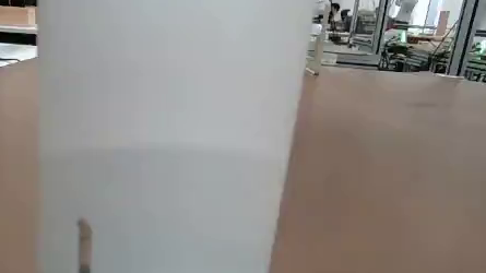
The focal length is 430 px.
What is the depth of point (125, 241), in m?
0.091
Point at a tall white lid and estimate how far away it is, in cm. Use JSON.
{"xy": [173, 85], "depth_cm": 8.2}
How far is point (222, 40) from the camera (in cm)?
8.1
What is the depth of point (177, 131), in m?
0.084
